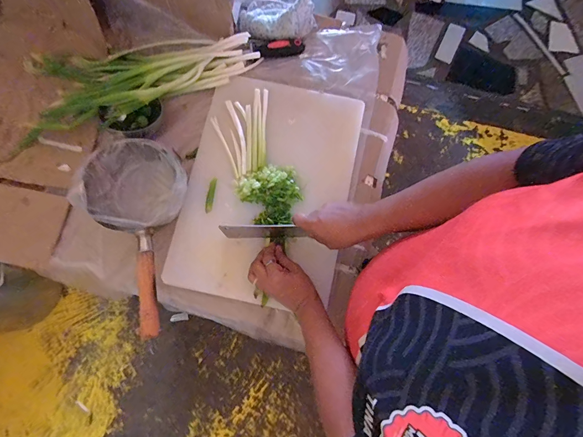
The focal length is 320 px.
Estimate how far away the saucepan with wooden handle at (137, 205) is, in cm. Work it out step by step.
Edge pixels: (176, 153), (140, 334)
True size ≈ 32.2 cm
Apparent size = sqrt((176 - 140)^2 + (334 - 153)^2) = 185 px
Distance from the camera = focal length * true size / apparent size = 320 * 32.2 / 185 = 55.7 cm
